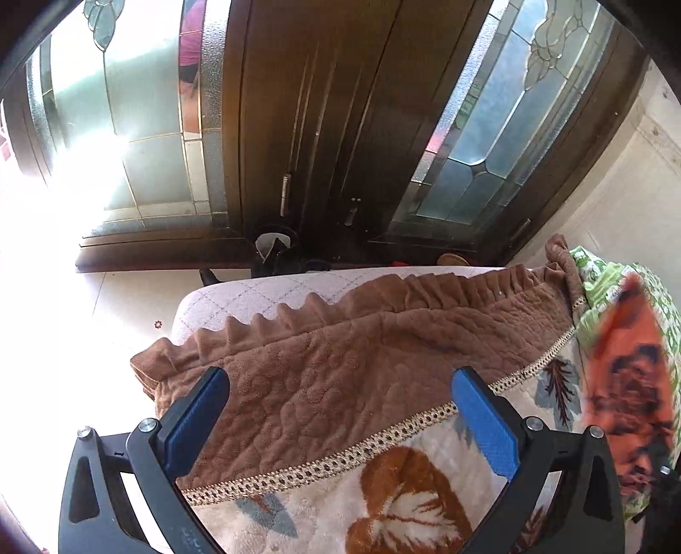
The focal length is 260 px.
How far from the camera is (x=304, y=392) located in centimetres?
16.9

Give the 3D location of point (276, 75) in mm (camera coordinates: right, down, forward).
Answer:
(-104, -358, 308)

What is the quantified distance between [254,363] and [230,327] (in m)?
0.037

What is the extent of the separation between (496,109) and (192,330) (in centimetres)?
68.5

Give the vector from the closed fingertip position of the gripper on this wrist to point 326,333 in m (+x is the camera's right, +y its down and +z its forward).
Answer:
(-0.009, -0.006, 0.056)

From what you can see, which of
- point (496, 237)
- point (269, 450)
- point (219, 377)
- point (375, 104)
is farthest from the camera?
point (496, 237)

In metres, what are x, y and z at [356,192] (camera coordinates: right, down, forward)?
(0.040, -0.232, 0.573)

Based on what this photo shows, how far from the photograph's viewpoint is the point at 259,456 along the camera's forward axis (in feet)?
0.470

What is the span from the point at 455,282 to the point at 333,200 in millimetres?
413

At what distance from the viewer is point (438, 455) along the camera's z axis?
0.163 metres

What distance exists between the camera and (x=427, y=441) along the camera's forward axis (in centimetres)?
16.7

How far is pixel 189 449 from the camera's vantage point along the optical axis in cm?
6.6

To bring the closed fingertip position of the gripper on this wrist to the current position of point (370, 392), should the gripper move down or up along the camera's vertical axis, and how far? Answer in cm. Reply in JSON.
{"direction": "down", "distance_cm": 3.7}

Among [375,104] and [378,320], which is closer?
[378,320]

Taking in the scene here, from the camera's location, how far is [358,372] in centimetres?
18.3

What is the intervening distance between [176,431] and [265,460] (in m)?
0.104

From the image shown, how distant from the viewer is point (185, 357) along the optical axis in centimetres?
16.7

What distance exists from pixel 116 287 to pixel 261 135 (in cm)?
58.2

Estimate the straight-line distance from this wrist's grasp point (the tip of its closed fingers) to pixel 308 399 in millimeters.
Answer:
56

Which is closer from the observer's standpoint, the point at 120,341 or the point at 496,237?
the point at 120,341

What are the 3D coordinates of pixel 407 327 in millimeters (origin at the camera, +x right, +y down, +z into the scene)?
(56, 28, 209)

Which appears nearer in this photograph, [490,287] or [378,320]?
[378,320]

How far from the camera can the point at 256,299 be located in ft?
0.722

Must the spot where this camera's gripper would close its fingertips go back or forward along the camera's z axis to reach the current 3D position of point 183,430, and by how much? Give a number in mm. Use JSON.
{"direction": "back", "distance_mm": 65}

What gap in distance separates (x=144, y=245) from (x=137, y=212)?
4.02 inches

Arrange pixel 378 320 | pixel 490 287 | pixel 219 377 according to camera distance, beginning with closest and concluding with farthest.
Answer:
1. pixel 219 377
2. pixel 378 320
3. pixel 490 287

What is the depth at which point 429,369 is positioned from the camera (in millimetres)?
201
